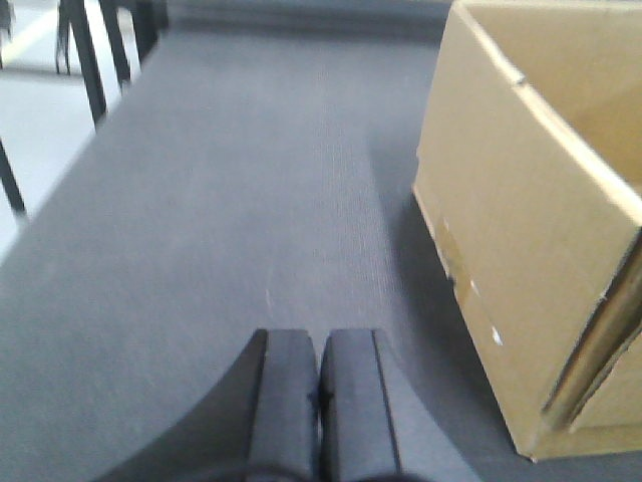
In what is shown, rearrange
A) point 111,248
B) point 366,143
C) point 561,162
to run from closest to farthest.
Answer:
point 561,162
point 111,248
point 366,143

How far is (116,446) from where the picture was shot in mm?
312

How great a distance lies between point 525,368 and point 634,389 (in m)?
0.059

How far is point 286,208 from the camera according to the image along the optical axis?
512mm

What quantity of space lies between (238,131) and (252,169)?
8.8cm

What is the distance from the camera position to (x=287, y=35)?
888 millimetres

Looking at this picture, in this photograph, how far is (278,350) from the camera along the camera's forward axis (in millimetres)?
95

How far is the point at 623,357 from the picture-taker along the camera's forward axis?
0.250 meters

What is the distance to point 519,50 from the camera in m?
0.471

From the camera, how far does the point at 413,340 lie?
39.2 cm

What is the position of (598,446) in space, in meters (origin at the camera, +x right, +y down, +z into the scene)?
(0.184, 0.146, 0.319)

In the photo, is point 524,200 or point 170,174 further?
point 170,174

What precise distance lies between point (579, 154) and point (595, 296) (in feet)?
0.236

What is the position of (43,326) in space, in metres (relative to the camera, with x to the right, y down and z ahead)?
(-0.201, 0.083, 0.379)

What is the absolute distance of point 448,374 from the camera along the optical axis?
371 mm

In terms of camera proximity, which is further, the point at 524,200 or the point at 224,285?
the point at 224,285

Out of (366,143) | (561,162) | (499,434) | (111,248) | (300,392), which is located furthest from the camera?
(366,143)

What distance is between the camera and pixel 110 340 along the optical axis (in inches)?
14.66

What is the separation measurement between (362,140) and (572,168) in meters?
0.387

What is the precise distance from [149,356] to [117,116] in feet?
1.252

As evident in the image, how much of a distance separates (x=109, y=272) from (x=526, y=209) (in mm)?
330

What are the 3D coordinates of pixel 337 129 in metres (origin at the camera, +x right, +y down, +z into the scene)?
(0.037, -0.116, 0.648)

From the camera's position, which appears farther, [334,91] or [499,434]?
[334,91]
